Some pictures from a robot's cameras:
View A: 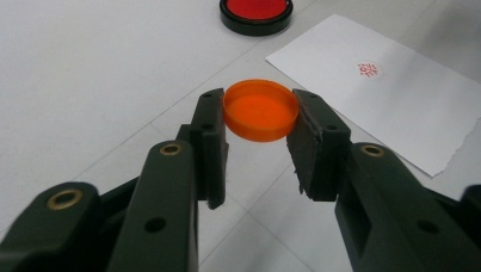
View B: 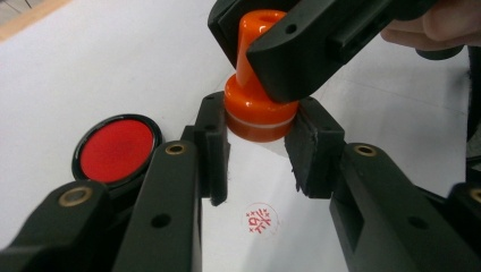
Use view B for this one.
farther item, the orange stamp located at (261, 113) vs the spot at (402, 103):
the spot at (402, 103)
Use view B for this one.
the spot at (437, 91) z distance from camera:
8.5 inches
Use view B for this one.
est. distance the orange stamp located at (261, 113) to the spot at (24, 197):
8.0 inches
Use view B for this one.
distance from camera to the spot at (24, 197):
7.2 inches
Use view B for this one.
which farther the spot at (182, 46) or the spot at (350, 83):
the spot at (182, 46)
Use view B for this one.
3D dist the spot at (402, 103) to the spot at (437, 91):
1.5 inches
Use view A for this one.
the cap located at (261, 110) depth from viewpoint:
3.4 inches
